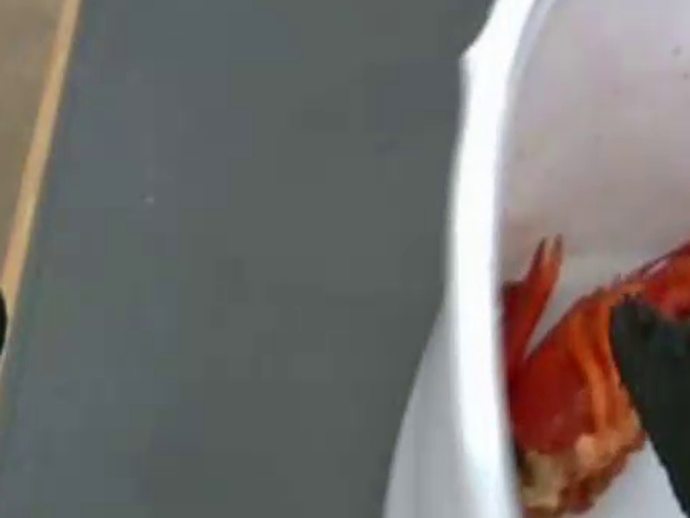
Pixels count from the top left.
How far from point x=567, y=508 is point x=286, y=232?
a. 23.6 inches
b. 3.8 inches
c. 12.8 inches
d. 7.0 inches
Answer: b
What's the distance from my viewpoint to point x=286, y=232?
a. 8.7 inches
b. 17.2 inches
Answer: a
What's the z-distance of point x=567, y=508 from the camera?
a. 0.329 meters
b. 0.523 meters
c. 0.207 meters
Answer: c
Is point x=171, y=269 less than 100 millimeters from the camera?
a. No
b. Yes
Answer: a
